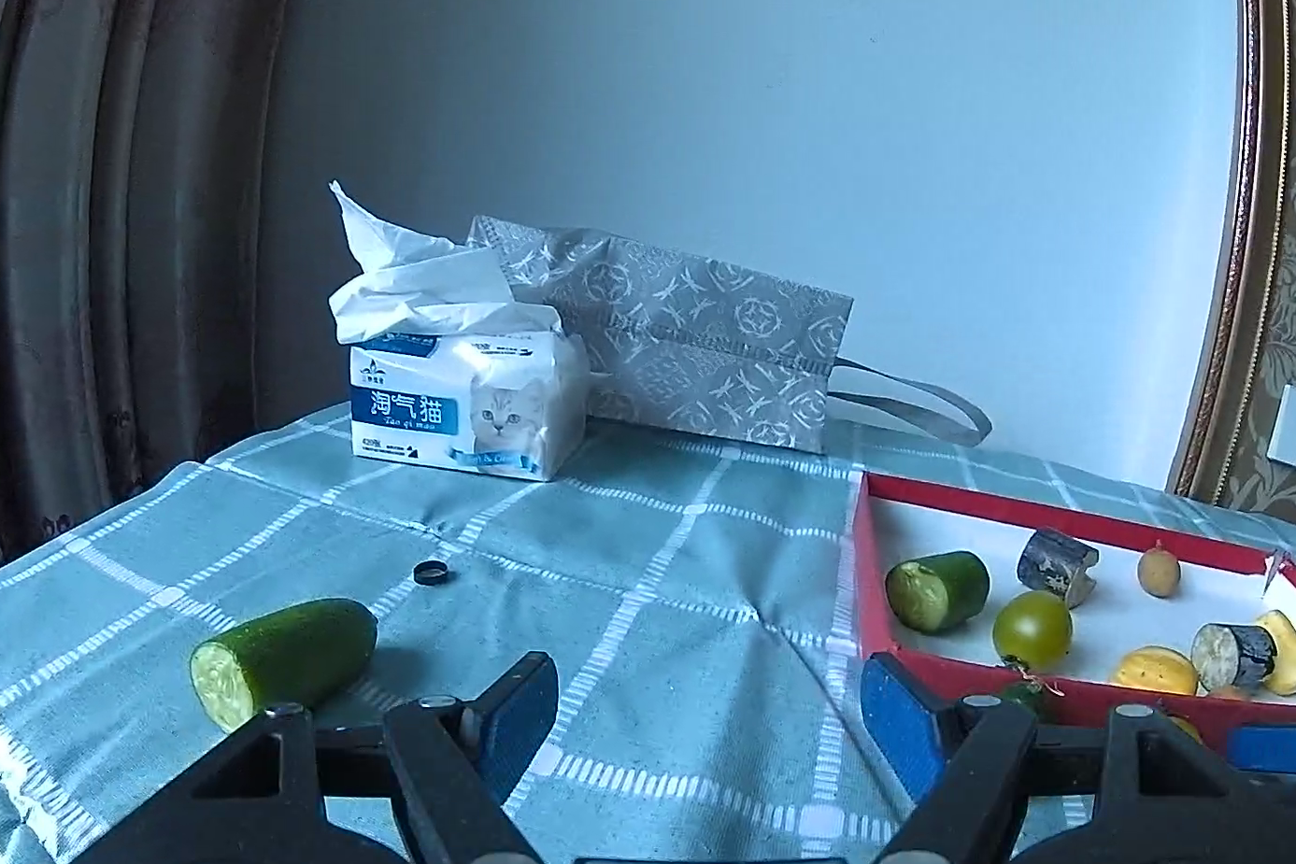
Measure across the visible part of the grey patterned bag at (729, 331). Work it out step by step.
True span ≈ 12.2 cm
Opposite edges: (705, 435), (745, 269)
Span in pixels = √((745 − 705)² + (435 − 269)²) = 171 px
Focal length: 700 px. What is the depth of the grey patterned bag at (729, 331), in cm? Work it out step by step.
Depth = focal length × true span ÷ span in pixels = 700 × 12.2 ÷ 171 = 49.9 cm
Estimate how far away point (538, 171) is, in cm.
76.5
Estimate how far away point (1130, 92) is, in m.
0.597
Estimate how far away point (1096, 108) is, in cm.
61.6
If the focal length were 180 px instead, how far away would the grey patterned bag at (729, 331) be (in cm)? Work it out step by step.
Depth = focal length × true span ÷ span in pixels = 180 × 12.2 ÷ 171 = 12.8 cm
